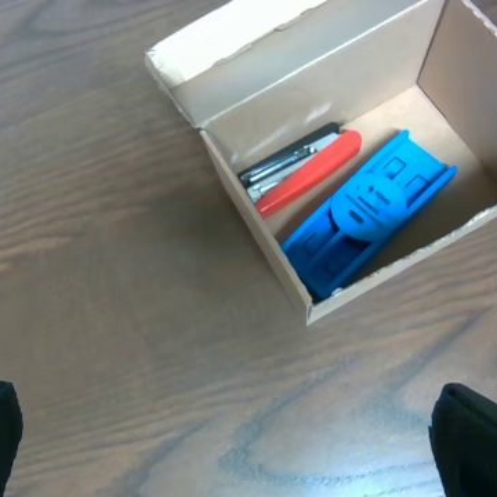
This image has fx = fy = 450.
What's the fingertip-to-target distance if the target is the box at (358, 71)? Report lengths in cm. It measures 30.3 centimeters.
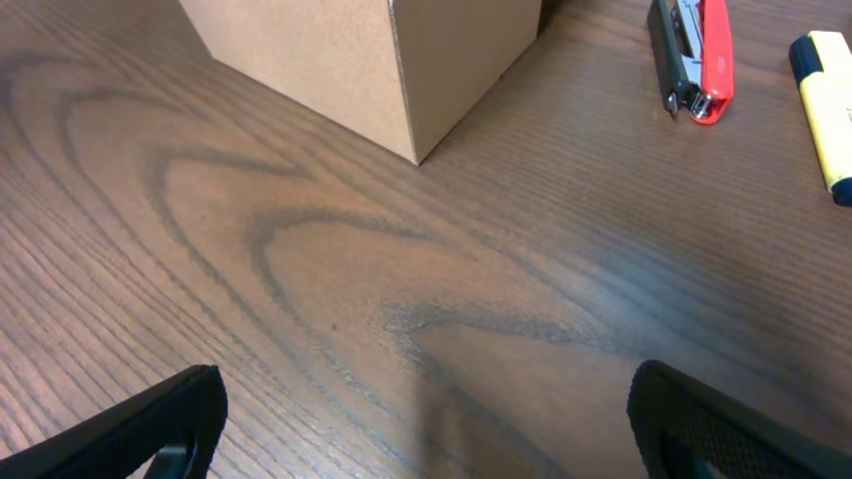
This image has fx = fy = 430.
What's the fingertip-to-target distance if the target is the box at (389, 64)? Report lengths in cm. It measures 14.6 centimeters.
